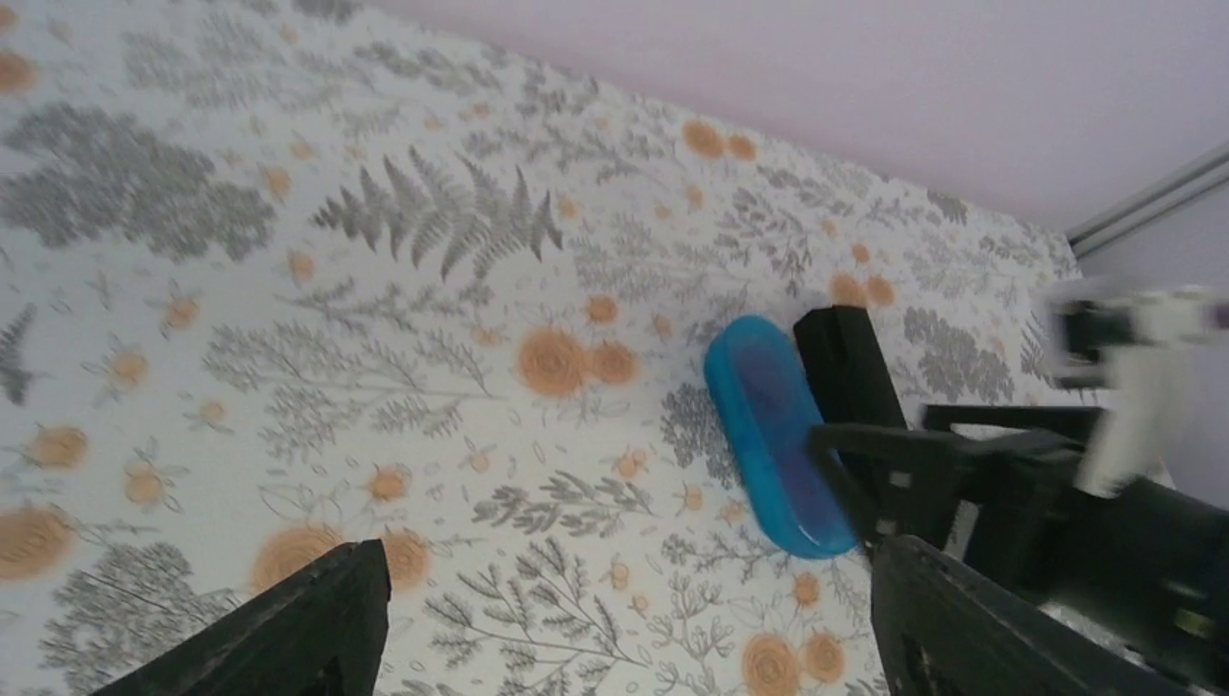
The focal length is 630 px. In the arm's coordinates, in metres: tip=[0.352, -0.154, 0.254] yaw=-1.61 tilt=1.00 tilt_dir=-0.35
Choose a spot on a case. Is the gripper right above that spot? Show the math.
Case: pixel (768, 427)
Spot straight below the gripper: (409, 647)
Offset right in the image ≈ 0.196 m
Offset up in the image ≈ 0.127 m
Image right, in the arm's axes = (cos(yaw), sin(yaw)) = (cos(-1.61), sin(-1.61)) = (-0.039, -0.999)
Image up, in the arm's axes = (-sin(yaw), cos(yaw)) = (0.999, -0.039)
Move = offset right · image right + offset up · image up = 0.196 · (-0.039, -0.999) + 0.127 · (0.999, -0.039) = (0.119, -0.201) m
New position = tip + move = (0.352, -0.154) + (0.119, -0.201) = (0.471, -0.355) m
Length of the move = √(0.119² + (-0.201)²) = 0.234 m
Lined up (within 0.02 m)? 0.234 ≥ 0.02, so no
